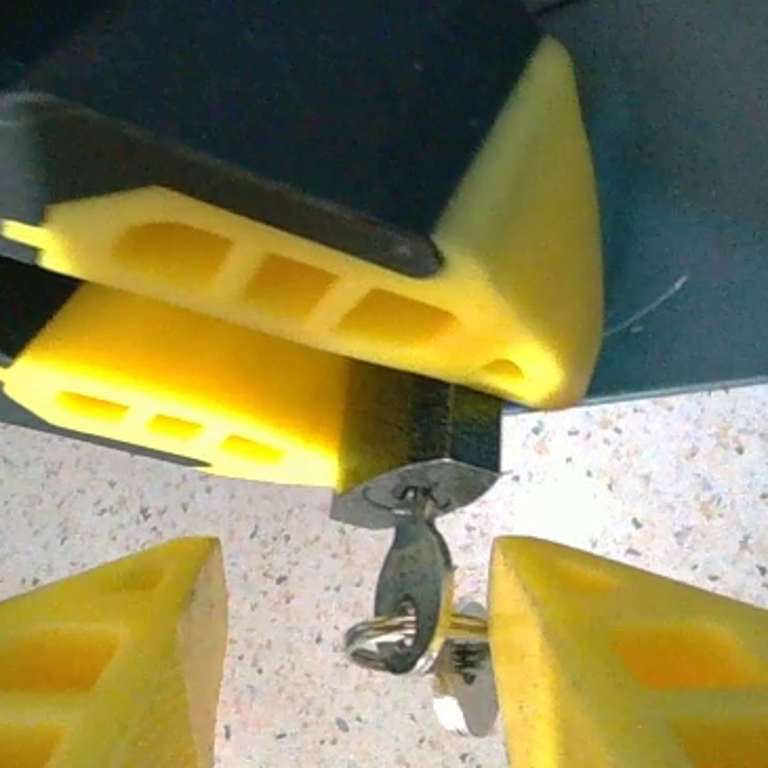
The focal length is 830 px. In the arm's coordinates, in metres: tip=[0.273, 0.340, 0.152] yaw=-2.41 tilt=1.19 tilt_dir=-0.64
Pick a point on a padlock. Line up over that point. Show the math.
Padlock: pixel (438, 430)
Spot straight below the gripper: (632, 755)
Offset right in the picture ≈ 0.013 m, ignoring height (the point only appears left of the landing spot because of the viewpoint)
Offset up in the picture ≈ 0.014 m
Picture right, in the arm's axes = (cos(yaw), sin(yaw)) = (cos(-2.41), sin(-2.41)) = (-0.744, -0.668)
Picture up, in the arm's axes = (-sin(yaw), cos(yaw)) = (0.668, -0.744)
Move = offset right * picture right + offset up * picture up = 0.013 * (-0.744, -0.668) + 0.014 * (0.668, -0.744) = (0.000, -0.019) m
New position = tip + move = (0.273, 0.340) + (0.000, -0.019) = (0.273, 0.321) m
Length of the move = sqrt(0.000^2 + (-0.019)^2) = 0.019 m
Already lined up (within 0.02 m)? 0.019 < 0.02, so yes
